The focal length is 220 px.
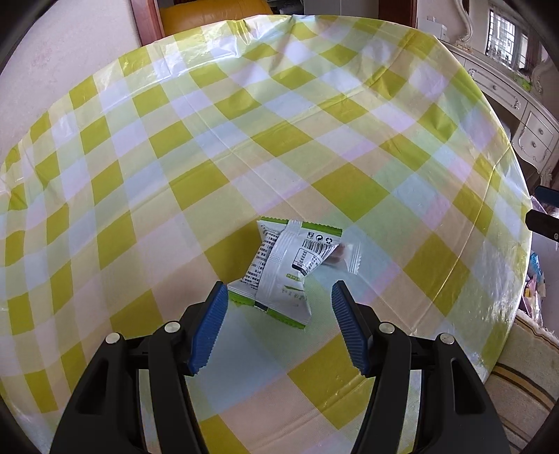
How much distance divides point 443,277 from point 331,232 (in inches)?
4.21

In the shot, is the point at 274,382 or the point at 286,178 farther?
the point at 286,178

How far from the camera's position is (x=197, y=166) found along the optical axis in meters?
0.22

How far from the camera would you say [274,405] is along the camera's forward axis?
0.10 meters

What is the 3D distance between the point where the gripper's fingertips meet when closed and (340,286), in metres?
0.04

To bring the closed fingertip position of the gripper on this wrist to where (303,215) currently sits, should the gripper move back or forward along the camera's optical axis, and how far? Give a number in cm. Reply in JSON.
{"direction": "forward", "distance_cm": 4.7}

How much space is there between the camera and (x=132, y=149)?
24.1cm

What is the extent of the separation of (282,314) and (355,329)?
62mm

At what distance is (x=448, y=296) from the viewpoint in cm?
12.8

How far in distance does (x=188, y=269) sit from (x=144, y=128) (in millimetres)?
249

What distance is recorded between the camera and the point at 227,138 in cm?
24.6

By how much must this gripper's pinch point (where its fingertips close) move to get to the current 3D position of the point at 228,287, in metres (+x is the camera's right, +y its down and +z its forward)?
(-0.035, 0.003, 0.009)

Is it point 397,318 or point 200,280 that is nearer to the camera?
point 397,318

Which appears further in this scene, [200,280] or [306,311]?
[200,280]

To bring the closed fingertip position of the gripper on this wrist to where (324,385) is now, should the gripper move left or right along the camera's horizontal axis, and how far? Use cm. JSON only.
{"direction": "right", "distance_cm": 2.8}

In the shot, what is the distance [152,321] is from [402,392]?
0.543 feet

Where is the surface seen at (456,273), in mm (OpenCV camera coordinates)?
(150, 35, 136)

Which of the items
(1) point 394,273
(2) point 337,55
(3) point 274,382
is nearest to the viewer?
(3) point 274,382

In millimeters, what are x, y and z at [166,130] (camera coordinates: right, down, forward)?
(-165, -147, 255)

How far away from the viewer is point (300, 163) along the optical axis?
213 millimetres

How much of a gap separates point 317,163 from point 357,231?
0.09m

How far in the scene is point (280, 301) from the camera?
0.13 metres

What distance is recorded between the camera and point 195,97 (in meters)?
0.28

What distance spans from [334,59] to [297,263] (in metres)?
0.38

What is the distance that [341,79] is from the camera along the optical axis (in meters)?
0.28

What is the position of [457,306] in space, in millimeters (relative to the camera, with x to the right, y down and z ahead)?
(142, 59, 122)

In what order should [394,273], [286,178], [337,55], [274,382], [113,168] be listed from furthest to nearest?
[337,55]
[113,168]
[286,178]
[394,273]
[274,382]
